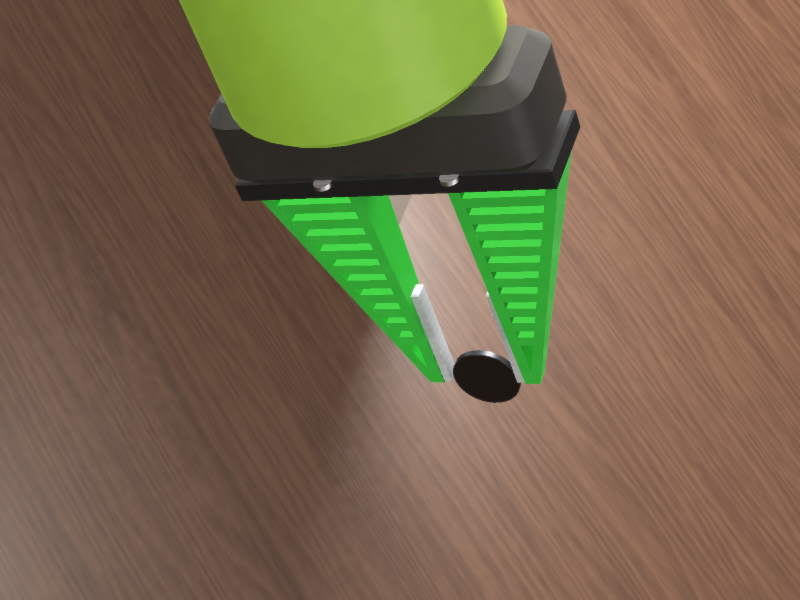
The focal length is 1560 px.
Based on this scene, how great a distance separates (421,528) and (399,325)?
3.087ft

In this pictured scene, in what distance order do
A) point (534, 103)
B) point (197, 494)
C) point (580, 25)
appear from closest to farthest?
point (534, 103) → point (197, 494) → point (580, 25)

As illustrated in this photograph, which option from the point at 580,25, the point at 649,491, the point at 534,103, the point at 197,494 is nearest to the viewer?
the point at 534,103

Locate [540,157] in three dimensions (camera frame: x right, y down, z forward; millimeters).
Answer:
(33, -33, 366)

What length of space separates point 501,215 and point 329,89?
6.7 centimetres

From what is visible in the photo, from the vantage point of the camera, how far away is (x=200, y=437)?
1344 mm

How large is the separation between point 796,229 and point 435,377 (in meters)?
1.21

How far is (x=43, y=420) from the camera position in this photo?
1321 mm

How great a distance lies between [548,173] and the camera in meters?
0.36

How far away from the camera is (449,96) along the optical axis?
13.54 inches

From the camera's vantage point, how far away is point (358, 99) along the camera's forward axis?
1.105 ft

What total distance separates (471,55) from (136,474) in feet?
3.35

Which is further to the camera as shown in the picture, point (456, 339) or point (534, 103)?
point (456, 339)

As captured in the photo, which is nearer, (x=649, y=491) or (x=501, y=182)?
(x=501, y=182)

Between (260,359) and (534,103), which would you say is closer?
(534,103)

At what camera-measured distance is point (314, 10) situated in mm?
322

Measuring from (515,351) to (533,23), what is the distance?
1.25m

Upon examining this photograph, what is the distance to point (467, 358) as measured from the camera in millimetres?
432

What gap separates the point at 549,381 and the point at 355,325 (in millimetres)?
186

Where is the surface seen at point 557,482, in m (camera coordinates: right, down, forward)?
(0.141, 0.163, 1.396)

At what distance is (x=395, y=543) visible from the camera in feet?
4.39

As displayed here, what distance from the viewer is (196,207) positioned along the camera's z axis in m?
1.45

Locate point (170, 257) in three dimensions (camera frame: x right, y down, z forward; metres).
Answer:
(-0.208, -0.038, 1.417)
